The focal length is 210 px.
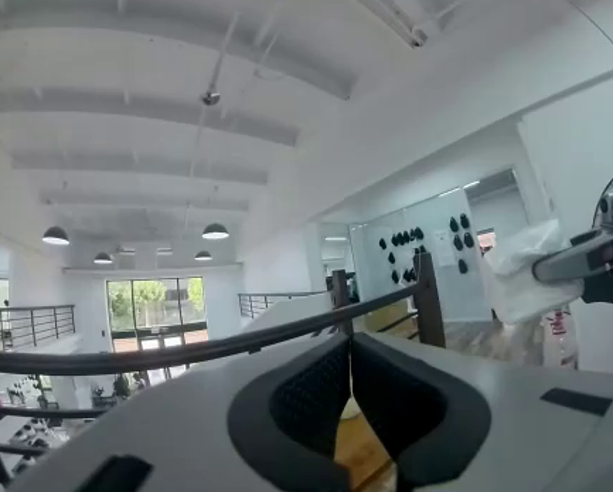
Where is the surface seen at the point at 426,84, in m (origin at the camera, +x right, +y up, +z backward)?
(1.120, 1.585, -1.536)

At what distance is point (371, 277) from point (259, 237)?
2833mm

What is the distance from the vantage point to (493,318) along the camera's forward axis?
2536mm

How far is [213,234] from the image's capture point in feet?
13.02

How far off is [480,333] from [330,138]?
3.55 meters

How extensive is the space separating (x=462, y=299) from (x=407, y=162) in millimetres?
2674

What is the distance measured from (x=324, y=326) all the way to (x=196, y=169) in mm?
4225

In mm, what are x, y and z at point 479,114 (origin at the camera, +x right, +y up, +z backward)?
(1361, 1069, -1189)

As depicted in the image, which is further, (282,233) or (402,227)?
(282,233)

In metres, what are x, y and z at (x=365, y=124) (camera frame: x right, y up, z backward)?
(0.679, 1.471, -2.262)

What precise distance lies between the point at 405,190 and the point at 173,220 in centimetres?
608.9

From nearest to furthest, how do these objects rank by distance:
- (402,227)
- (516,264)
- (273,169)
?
(516,264), (402,227), (273,169)

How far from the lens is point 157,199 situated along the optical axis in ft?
15.39

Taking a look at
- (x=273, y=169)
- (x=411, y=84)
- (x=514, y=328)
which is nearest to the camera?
(x=411, y=84)

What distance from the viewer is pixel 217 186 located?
4.46m

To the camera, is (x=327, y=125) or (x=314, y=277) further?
(x=314, y=277)

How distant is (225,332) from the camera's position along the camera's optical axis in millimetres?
7086

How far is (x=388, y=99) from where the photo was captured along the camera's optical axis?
194.4 centimetres

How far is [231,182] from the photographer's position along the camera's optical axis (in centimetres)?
449.7

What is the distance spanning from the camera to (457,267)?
3033mm

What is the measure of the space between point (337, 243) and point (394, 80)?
13.510 ft

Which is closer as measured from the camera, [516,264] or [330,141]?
[516,264]

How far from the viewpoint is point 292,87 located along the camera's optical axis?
247.7 centimetres
